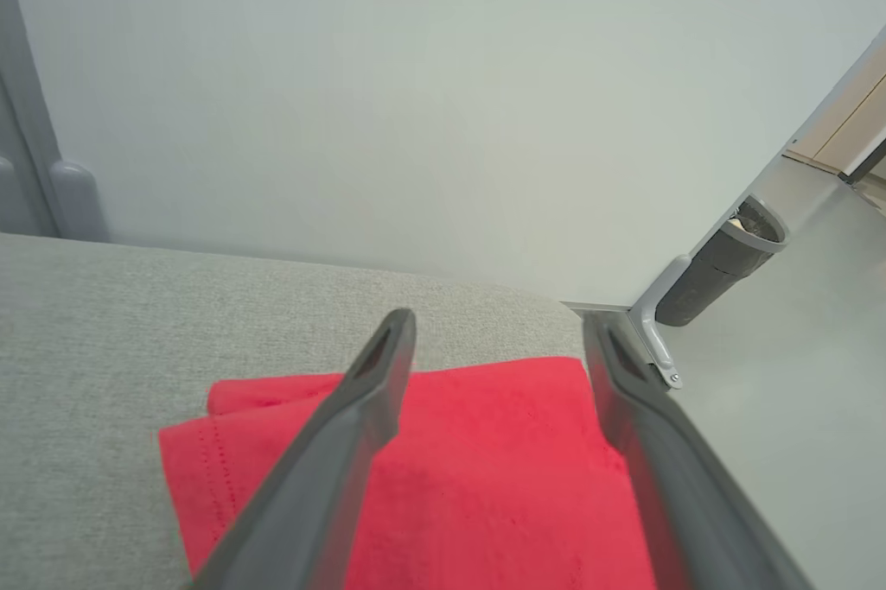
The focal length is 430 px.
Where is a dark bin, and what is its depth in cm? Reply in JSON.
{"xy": [743, 246], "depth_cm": 86.9}
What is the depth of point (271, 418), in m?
0.158
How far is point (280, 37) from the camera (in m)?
0.426
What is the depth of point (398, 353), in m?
0.095
